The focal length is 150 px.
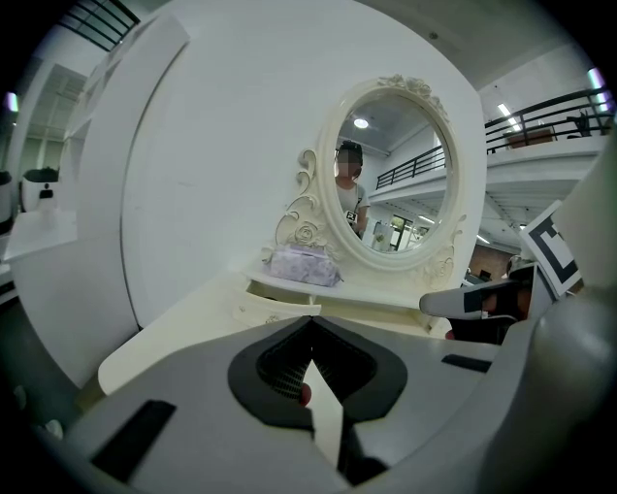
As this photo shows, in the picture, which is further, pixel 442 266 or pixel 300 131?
pixel 442 266

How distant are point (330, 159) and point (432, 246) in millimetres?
430

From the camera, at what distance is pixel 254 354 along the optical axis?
0.058 meters

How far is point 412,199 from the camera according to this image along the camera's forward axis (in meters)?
3.785

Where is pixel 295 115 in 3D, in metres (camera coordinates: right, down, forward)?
(-0.041, -0.404, 0.362)

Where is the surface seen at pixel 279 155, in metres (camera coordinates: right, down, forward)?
(-0.086, -0.273, 0.393)

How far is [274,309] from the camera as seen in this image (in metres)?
0.252

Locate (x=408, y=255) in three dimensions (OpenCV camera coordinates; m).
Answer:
(0.322, 0.028, 0.417)

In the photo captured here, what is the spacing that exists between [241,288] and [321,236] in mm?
248

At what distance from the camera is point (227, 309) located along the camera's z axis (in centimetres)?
29.0

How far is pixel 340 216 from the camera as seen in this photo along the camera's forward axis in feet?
1.260

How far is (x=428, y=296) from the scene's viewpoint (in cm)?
12.9

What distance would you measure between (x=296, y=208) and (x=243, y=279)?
22.6cm

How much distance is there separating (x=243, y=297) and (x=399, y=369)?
264mm

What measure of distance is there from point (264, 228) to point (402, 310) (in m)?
0.552

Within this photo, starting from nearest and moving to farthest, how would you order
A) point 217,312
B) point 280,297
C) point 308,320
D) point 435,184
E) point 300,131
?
point 308,320, point 217,312, point 280,297, point 300,131, point 435,184

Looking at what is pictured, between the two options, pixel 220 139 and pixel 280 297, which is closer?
pixel 280 297

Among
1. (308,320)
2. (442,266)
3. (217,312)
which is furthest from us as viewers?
(442,266)

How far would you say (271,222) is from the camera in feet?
1.430

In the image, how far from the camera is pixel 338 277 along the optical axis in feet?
1.049

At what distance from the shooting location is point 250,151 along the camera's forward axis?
0.389 meters

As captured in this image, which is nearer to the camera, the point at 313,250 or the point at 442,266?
the point at 313,250

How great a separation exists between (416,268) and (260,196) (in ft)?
1.834
